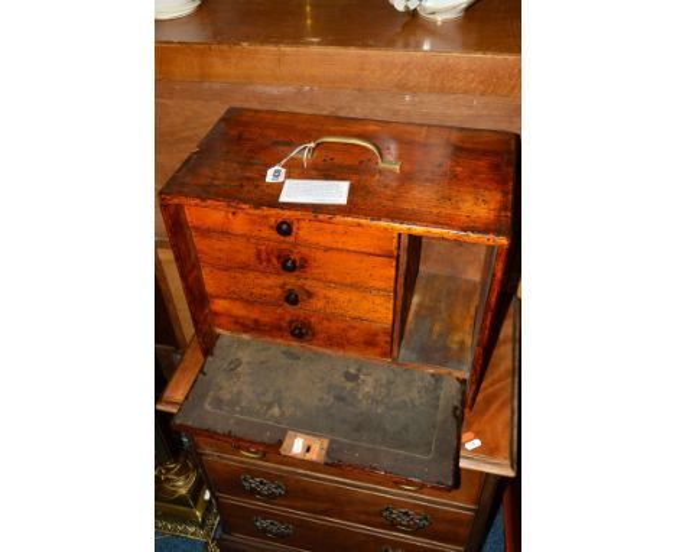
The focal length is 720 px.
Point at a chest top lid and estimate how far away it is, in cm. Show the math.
Position in the image: (377, 195)
Edge pixels: (189, 155), (513, 187)
Size in the image = √((513 − 189)² + (187 − 155)²) = 326 px
Actual size ≈ 44.5 cm
Distance = focal length × actual size / size in the image = 720 × 44.5 / 326 = 98.3 cm
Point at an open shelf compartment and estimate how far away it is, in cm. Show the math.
Position in the image: (441, 301)
Edge pixels: (434, 367), (448, 240)
Size in the image = √((448 − 434)² + (367 − 240)²) = 128 px
Actual size ≈ 21.3 cm
Distance = focal length × actual size / size in the image = 720 × 21.3 / 128 = 119.8 cm
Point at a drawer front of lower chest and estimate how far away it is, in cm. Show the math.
Position in the image: (341, 503)
Edge pixels: (205, 468), (468, 529)
Size in the image = √((468 − 205)² + (529 − 468)²) = 270 px
Actual size ≈ 44.0 cm
Distance = focal length × actual size / size in the image = 720 × 44.0 / 270 = 117.3 cm
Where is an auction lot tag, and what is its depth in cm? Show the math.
Position in the image: (315, 192)
Edge pixels: (279, 195), (348, 192)
Size in the image = √((348 − 279)² + (195 − 192)²) = 69 px
Actual size ≈ 9.1 cm
Distance = focal length × actual size / size in the image = 720 × 9.1 / 69 = 95.0 cm
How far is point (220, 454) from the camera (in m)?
1.181
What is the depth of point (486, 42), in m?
1.071
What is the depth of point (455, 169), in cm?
98.7
